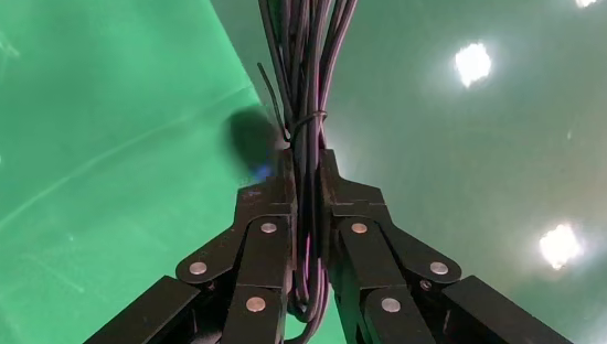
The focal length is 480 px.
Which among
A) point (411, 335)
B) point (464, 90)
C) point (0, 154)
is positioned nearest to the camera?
point (411, 335)

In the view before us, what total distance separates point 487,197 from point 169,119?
0.37 m

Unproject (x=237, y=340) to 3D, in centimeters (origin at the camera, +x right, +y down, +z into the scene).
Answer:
(-1.1, 2.8, 8.0)

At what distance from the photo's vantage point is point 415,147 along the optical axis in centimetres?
50.9

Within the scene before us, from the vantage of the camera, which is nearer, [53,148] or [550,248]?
[53,148]

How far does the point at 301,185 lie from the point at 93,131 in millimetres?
266

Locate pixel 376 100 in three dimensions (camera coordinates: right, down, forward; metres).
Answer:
(0.073, -0.072, 0.487)

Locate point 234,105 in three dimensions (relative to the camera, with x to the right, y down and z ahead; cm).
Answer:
(-6.0, -5.8, 41.2)

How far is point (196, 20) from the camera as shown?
15.72 inches

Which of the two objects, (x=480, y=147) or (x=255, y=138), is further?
(x=480, y=147)

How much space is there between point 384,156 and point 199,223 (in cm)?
20.1

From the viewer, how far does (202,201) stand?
0.40 meters

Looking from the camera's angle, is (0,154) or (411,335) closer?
(411,335)

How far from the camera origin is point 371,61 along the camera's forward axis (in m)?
0.48

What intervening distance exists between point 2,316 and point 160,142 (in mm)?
166

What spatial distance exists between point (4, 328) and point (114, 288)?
0.247ft

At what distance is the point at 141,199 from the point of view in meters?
0.37

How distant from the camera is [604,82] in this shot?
66.1cm

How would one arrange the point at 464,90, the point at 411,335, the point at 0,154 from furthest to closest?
the point at 464,90 > the point at 0,154 > the point at 411,335

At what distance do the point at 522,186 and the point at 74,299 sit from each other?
1.626ft

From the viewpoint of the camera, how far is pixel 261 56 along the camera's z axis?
42.5cm

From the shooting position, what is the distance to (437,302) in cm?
9.7

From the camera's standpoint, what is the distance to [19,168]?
330 mm
